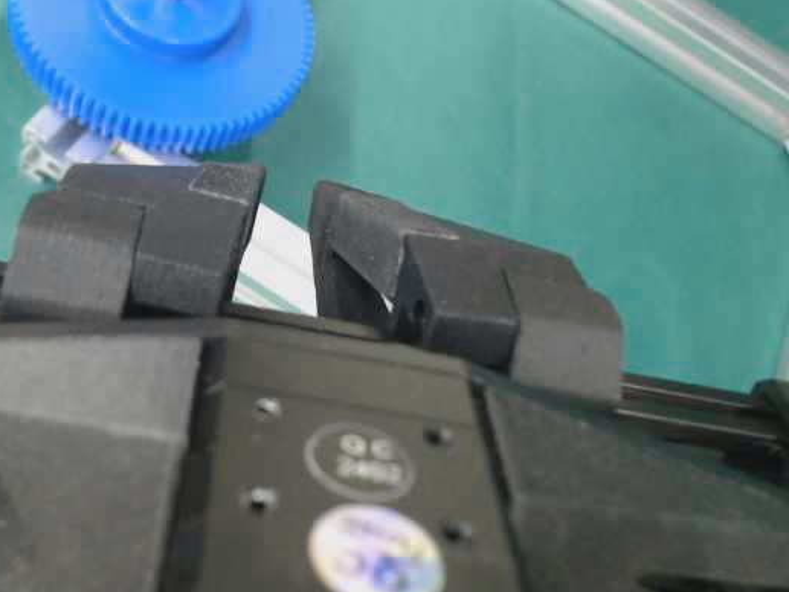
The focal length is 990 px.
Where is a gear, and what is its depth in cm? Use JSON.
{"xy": [161, 23], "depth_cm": 34.9}
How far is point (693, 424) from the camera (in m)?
0.150
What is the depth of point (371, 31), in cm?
44.9
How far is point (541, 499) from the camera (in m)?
0.090
